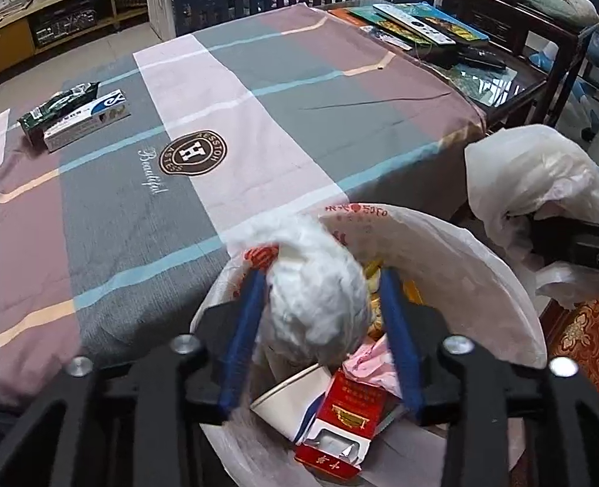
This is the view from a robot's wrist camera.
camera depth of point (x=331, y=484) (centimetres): 28.2
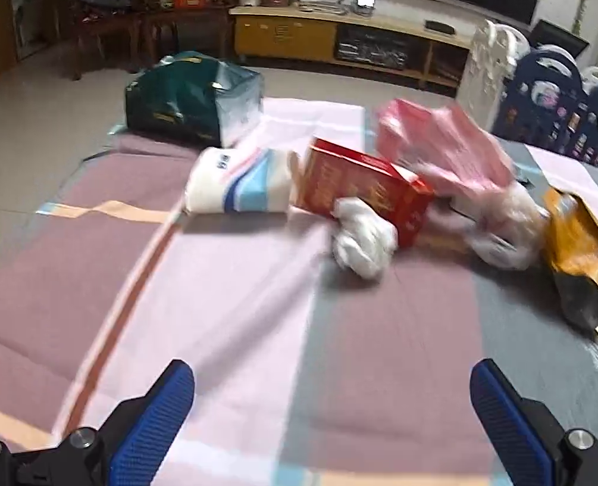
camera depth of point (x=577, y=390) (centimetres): 19.4
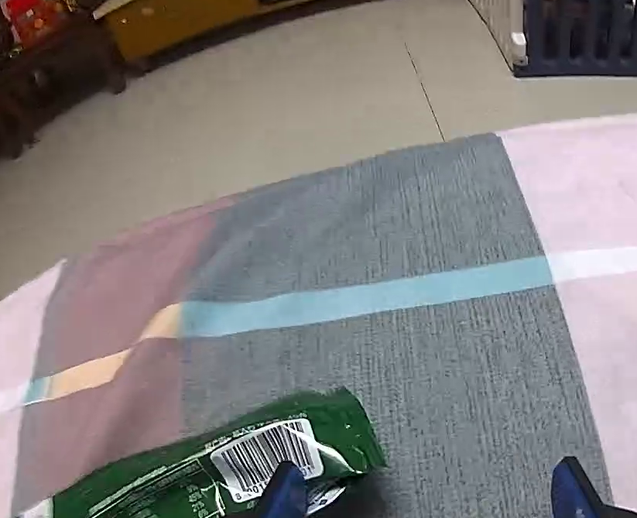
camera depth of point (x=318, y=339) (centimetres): 18.5
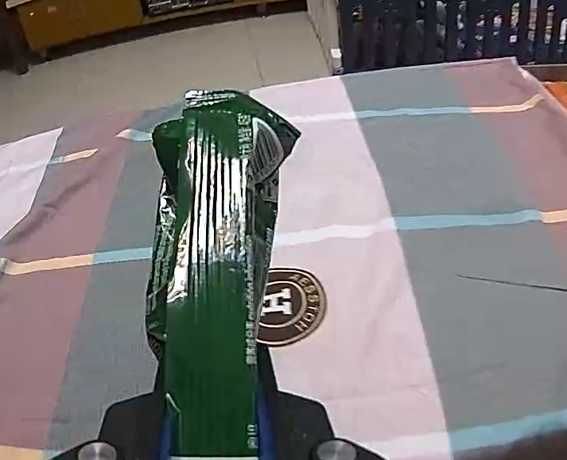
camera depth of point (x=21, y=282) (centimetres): 43.1
